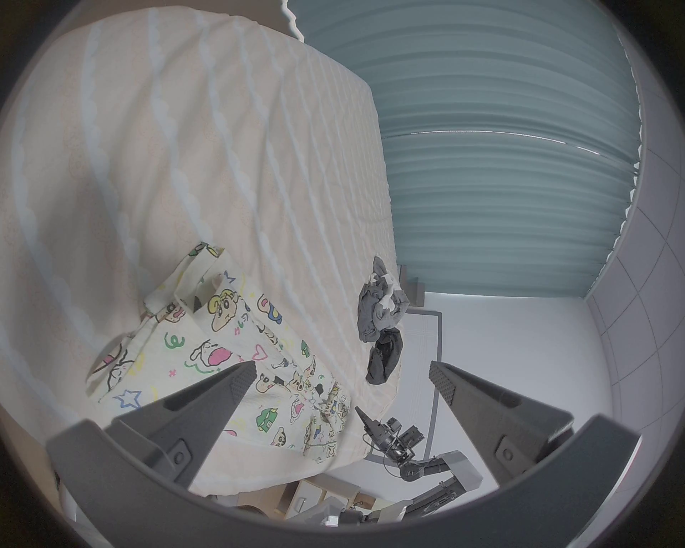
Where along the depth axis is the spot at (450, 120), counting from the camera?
892 mm from the camera.
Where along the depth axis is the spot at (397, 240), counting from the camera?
1771 mm from the camera.
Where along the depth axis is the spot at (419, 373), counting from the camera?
1429 mm from the camera.
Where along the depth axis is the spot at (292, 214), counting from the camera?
305 mm from the camera.
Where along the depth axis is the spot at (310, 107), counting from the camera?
318 mm from the camera.
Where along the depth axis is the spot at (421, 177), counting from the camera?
1262 mm from the camera.
